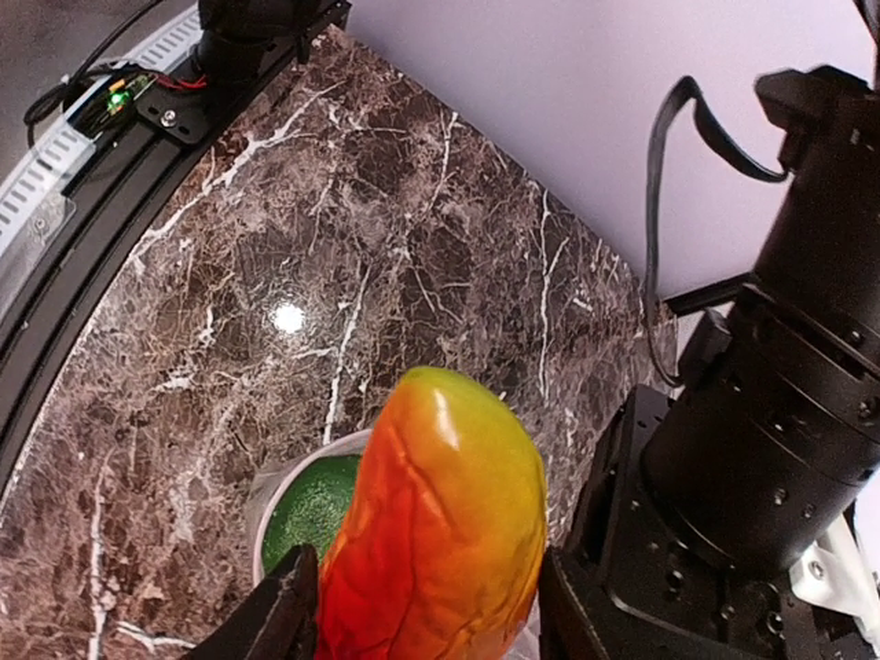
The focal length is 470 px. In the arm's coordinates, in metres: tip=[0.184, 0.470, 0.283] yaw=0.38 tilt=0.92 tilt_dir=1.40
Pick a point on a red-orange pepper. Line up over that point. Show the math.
Red-orange pepper: pixel (443, 531)
Spot straight below the gripper: (429, 570)
Gap right in the image: about -0.010 m (measured in the arm's xy plane; from this camera angle, the point appears right of the landing spot)
Gap up in the image: about 0.012 m
Image right, in the arm's axes = (cos(yaw), sin(yaw)) = (cos(0.38), sin(0.38)) = (0.929, 0.371)
Image up, in the arm's axes = (-sin(yaw), cos(yaw)) = (-0.371, 0.929)
Move = gap right * image right + gap up * image up = -0.010 * (0.929, 0.371) + 0.012 * (-0.371, 0.929) = (-0.014, 0.007) m
Goal = tip + move = (0.184, 0.470) + (-0.014, 0.007) = (0.170, 0.477) m
Distance to move = sqrt((-0.014)^2 + 0.007^2) = 0.016 m
Lined up already (within 0.02 m)? 0.016 < 0.02, so yes
